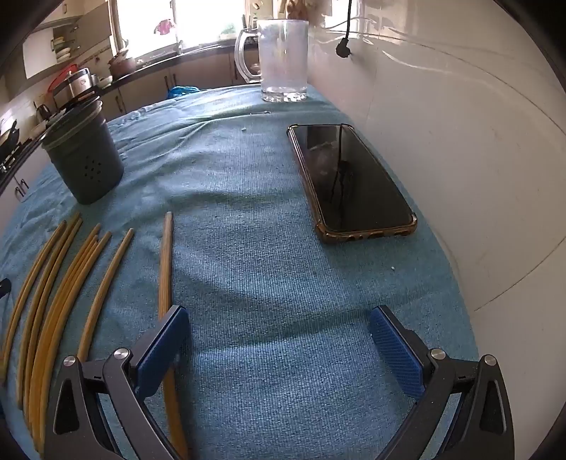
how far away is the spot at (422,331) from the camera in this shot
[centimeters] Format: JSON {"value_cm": 9.8}
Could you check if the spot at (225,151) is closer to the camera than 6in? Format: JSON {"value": false}
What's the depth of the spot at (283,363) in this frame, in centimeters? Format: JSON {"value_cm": 9.4}
